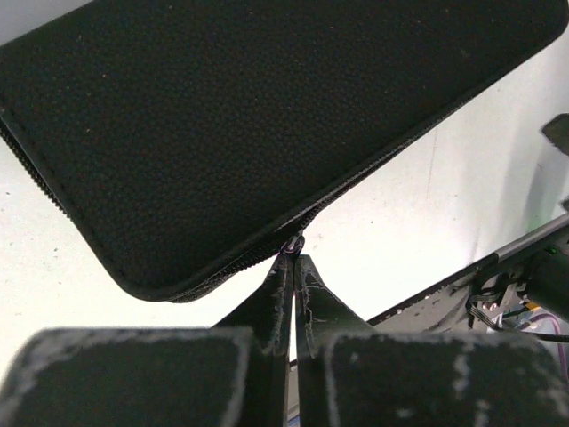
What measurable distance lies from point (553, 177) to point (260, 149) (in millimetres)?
361

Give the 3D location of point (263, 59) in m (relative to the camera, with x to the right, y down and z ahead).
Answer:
(-0.007, -0.054, 0.134)

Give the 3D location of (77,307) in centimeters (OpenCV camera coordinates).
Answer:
(-9.9, 4.5, 18.7)

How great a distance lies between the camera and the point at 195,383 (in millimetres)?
31

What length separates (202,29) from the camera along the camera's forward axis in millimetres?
132

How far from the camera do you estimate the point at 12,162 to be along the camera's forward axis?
5.90 inches

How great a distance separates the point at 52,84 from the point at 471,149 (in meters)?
0.269

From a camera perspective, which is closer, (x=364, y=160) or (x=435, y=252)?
(x=364, y=160)

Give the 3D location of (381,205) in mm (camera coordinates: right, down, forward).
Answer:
(67, -6, 261)

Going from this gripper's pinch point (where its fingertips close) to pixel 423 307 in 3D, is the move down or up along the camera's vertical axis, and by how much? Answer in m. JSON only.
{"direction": "down", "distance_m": 0.066}

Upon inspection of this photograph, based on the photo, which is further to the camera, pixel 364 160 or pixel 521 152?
pixel 521 152

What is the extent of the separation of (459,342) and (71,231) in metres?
0.176

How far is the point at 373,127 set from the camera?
0.452ft

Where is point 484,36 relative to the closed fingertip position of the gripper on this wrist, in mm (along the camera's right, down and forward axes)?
(76, -91, 1)

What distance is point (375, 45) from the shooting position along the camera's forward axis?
0.142 metres

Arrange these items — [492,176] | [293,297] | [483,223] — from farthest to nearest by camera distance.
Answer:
[483,223] > [492,176] > [293,297]

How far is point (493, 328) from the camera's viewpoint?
397mm

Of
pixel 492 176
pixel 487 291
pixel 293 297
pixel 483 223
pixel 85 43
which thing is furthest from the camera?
pixel 487 291

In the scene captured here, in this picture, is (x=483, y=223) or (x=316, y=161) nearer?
(x=316, y=161)

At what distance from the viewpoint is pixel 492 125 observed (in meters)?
0.284

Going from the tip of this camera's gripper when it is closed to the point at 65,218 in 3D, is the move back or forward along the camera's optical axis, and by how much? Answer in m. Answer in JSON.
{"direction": "forward", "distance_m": 0.018}

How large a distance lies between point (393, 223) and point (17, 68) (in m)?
0.230

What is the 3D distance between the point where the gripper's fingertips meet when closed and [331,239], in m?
0.105

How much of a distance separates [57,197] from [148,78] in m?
0.047

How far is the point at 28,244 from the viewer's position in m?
0.165

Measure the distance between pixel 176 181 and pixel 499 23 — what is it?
0.143 m

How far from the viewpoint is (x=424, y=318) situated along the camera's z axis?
0.351m
